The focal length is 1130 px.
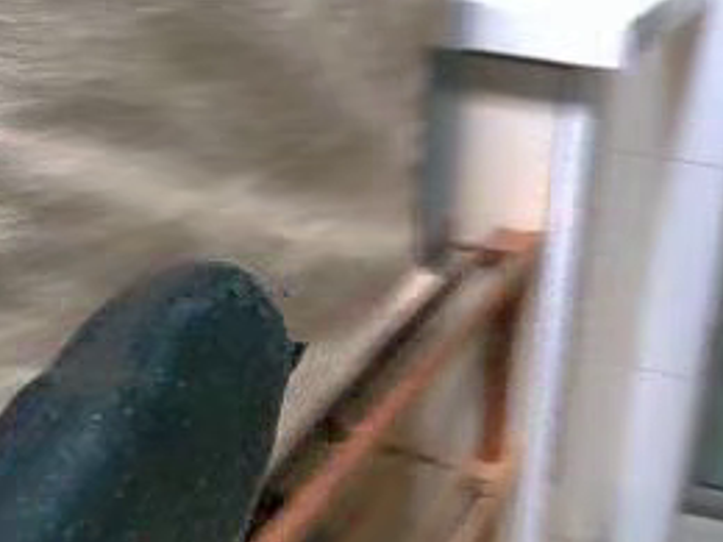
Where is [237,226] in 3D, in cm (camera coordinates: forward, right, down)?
(38.0, -4.0, -1.4)

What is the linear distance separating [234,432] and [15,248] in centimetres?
22.2

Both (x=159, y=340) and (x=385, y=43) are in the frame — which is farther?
(x=385, y=43)

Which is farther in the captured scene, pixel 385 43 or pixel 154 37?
pixel 385 43

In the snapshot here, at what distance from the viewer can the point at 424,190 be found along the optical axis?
1.864 feet

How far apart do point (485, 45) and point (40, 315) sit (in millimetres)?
455

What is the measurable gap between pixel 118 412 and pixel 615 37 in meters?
0.652

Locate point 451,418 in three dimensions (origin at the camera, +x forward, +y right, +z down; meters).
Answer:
(0.729, 0.056, 0.095)

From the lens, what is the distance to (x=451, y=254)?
2.366 ft

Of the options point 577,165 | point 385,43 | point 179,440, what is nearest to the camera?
point 179,440

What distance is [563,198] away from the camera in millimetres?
743

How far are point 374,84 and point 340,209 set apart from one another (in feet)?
0.174

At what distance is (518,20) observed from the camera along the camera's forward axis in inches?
27.50

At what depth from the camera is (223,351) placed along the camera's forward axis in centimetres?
8.5

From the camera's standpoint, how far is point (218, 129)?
1.174ft

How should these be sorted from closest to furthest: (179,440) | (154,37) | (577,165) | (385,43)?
1. (179,440)
2. (154,37)
3. (385,43)
4. (577,165)

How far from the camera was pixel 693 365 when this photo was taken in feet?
3.838

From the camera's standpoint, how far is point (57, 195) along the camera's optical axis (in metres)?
0.298

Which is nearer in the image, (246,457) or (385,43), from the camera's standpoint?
(246,457)

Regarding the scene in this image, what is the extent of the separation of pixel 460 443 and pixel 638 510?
1.810 feet

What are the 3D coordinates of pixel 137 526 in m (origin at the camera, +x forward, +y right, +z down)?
(0.070, -0.013, 0.015)

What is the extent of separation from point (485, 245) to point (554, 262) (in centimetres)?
5.4

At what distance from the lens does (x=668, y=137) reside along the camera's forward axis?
3.559ft
